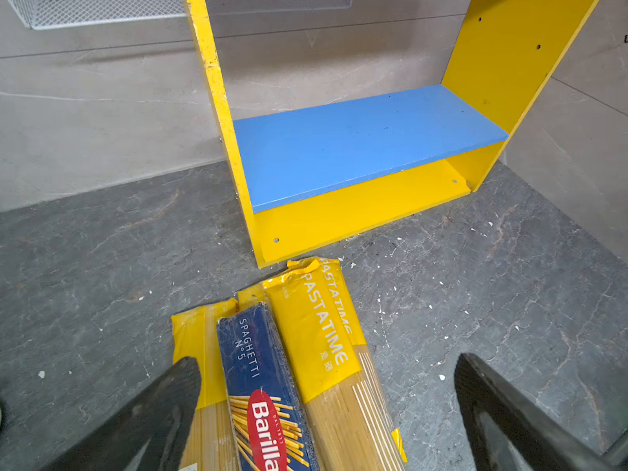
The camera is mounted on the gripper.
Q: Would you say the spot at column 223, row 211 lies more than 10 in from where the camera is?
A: Yep.
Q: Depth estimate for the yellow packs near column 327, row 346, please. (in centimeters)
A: Roughly 33.9 cm.
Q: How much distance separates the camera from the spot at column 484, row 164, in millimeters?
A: Roughly 535 mm.
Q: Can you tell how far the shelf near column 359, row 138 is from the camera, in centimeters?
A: Roughly 44.5 cm.
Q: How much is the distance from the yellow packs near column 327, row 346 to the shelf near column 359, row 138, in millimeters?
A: Roughly 312 mm.
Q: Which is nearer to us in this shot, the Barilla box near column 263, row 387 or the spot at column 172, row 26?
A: The Barilla box near column 263, row 387.
